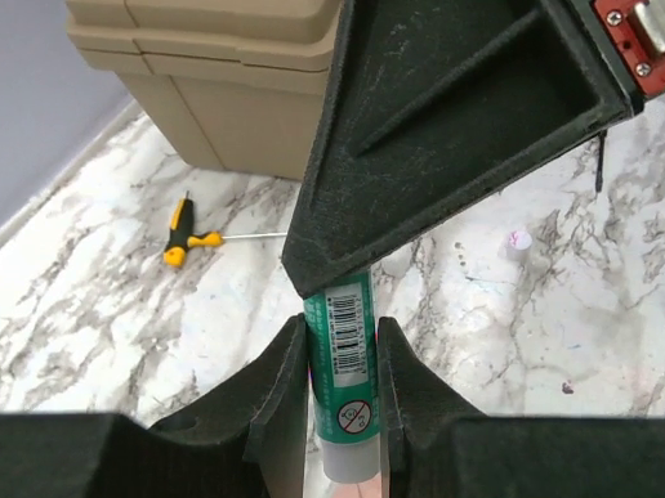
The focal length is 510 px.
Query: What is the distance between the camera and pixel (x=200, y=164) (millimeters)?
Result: 554
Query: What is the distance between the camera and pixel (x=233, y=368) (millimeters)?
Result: 443
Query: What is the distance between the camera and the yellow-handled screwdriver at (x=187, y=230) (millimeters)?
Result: 518
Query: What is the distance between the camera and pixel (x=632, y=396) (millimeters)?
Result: 368
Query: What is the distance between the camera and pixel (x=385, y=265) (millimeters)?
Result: 467
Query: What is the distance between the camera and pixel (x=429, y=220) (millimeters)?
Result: 107
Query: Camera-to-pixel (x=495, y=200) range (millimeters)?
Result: 481
